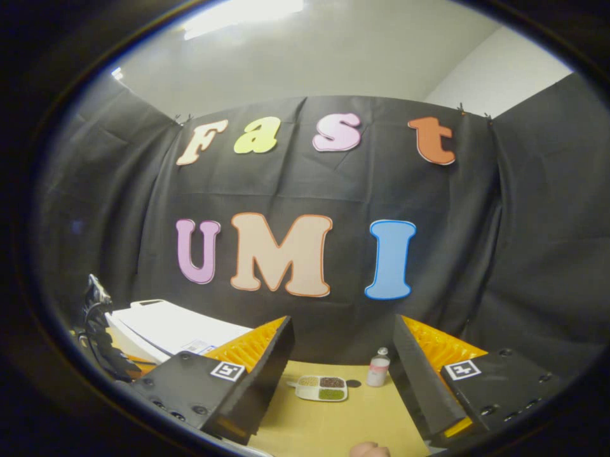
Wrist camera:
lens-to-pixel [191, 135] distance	919 mm
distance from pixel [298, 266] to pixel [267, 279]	129 mm
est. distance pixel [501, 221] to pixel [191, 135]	1591 mm
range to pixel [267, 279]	711 mm
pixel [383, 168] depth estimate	671 mm
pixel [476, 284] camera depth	543 mm
